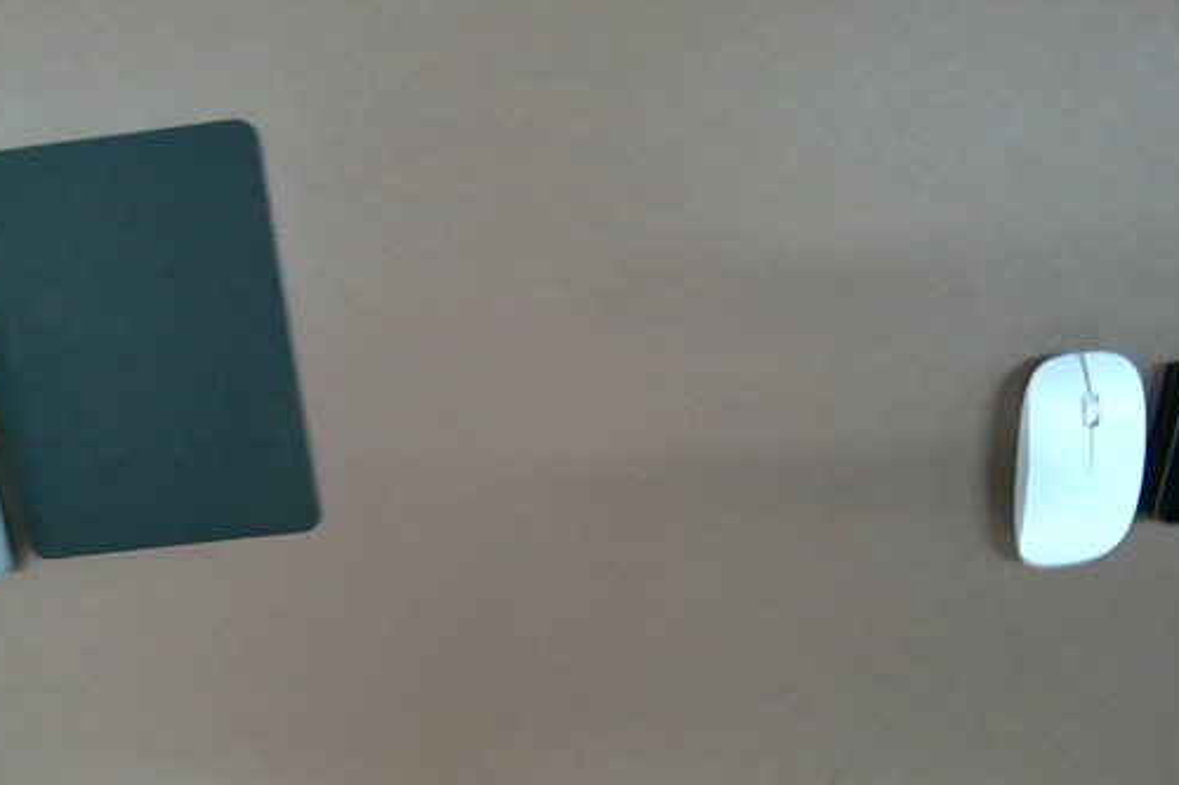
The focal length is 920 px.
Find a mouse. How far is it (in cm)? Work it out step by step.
Pixel: (1083, 453)
Opposite edges: (1079, 352), (1079, 564)
Apparent span = 564 - 352 = 212 px
True span ~ 11.3 cm
Distance from the camera = focal length * true span / apparent span = 920 * 11.3 / 212 = 49.0 cm
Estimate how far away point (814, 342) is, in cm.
46.2
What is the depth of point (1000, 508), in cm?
48.6
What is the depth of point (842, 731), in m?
0.525
